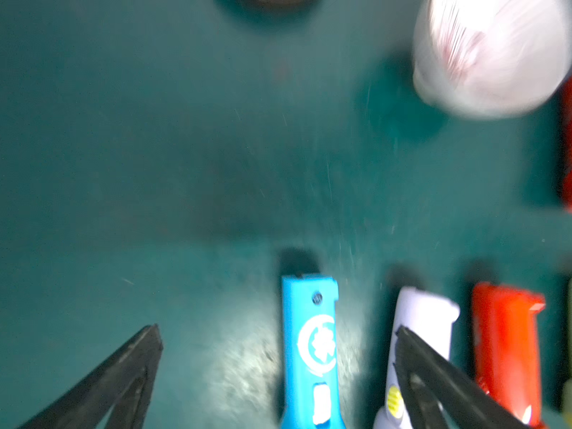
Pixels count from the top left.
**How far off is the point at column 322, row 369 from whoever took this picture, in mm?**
Looks like 154mm.

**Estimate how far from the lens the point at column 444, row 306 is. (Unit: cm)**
Maybe 17.4cm.

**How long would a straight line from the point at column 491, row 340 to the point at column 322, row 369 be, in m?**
0.143m or so.

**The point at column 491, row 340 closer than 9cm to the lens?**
No

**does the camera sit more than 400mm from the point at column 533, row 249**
No

